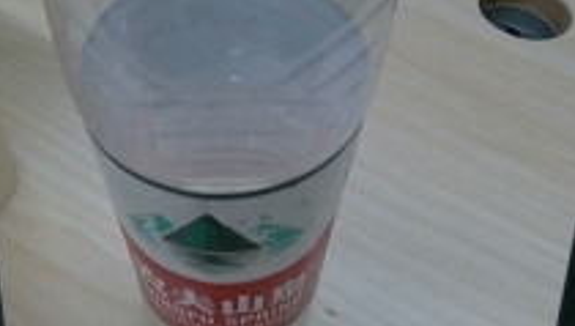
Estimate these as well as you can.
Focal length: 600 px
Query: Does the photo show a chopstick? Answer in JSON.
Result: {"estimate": false}
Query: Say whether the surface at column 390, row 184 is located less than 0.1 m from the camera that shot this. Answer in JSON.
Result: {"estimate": false}
